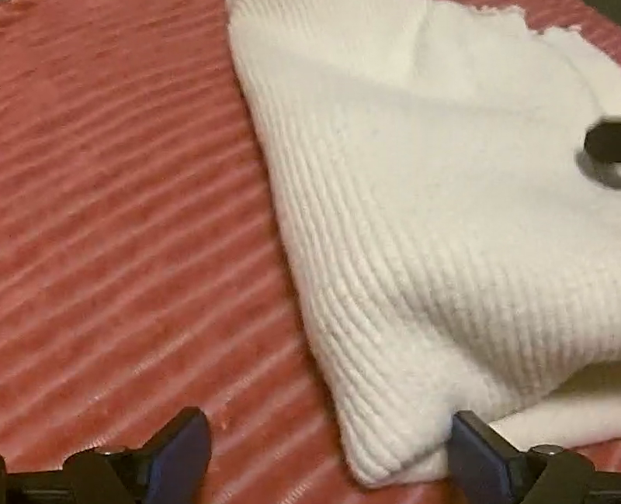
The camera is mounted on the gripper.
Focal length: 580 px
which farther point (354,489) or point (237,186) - point (237,186)
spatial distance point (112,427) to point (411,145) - 127 mm
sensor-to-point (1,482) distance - 78 mm
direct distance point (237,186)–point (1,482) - 165 mm
